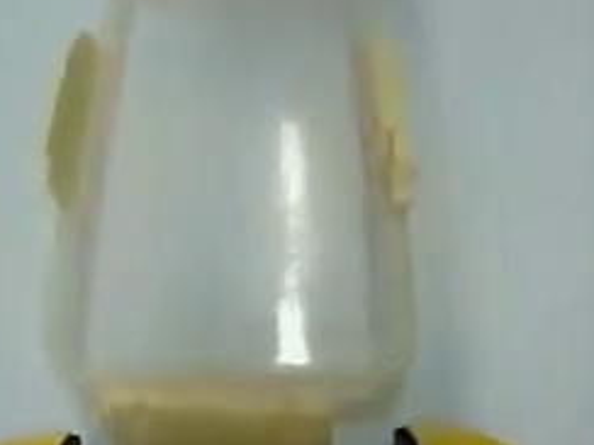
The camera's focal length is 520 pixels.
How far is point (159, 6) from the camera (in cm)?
20.7
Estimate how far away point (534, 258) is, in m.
0.15
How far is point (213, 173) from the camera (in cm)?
17.2
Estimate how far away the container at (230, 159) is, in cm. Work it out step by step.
True size ≈ 11.8 cm
Edge pixels: (59, 205), (407, 205)
Size in the image = 407 - 59 = 348 px
Depth = focal length × true size / size in the image = 520 × 11.8 / 348 = 17.6 cm
